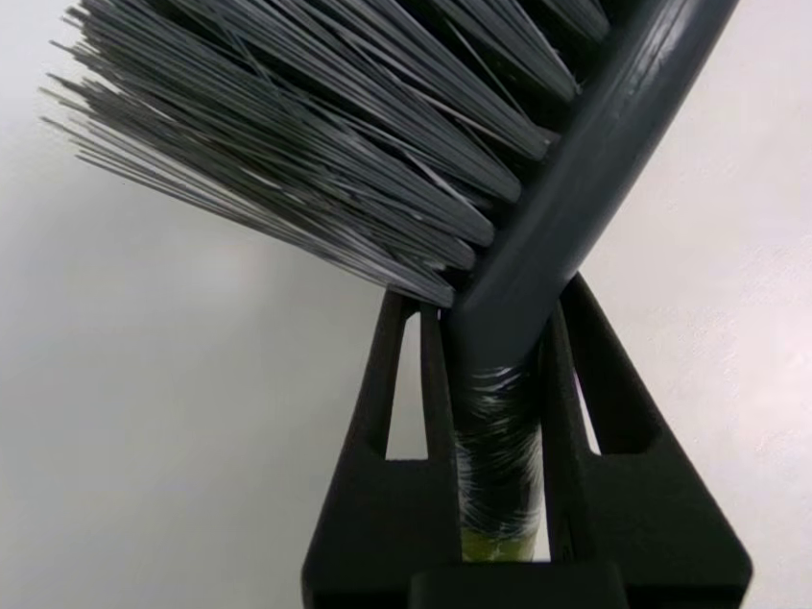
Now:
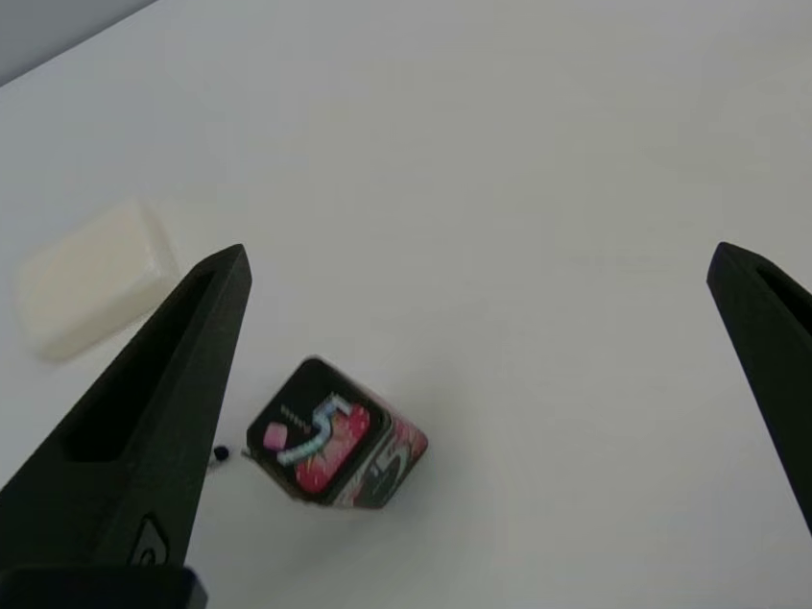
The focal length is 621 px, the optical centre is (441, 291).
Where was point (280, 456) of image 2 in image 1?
out of view
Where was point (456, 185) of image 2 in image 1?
[261, 401]
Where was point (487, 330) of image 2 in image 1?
out of view
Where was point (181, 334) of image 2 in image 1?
on the gripper
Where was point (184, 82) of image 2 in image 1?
out of view
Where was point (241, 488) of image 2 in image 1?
out of view
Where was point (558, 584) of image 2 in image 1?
out of view
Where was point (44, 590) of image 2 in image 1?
on the gripper
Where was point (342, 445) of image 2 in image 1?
out of view
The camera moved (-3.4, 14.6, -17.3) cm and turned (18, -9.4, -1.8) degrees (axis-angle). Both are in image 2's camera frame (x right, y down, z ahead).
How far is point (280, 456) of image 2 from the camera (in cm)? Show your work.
In image 1: out of view, so can't triangulate
Depth by eye ≈ 22.2 cm
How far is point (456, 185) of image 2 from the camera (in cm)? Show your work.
In image 1: (261, 401)
Lens distortion: small
Without the rotation = (261, 401) rotated by (-18, 9.4, 1.8) degrees = (348, 609)
Parallax in y = 609 - 185 = 424 px
Pixels from centre = 609 - 291 = 318 px
Depth = (focal length · move down - pixels from centre · move ahead) / parallax = (621 · 14.6 - 318 · (-17.3)) / 424 = (9066.6 - (-5501.4)) / 424 = 14568 / 424 = 34.4 cm
